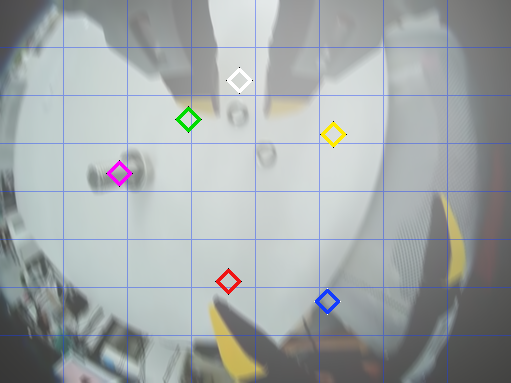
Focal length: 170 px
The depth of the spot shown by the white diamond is 12.9 cm.
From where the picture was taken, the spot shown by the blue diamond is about 17.7 cm away.
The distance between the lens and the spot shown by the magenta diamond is 10.2 cm.
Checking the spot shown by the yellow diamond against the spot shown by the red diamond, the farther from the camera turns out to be the spot shown by the red diamond.
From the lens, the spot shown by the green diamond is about 13.5 cm away.
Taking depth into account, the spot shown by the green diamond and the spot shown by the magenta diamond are 7.6 cm apart.
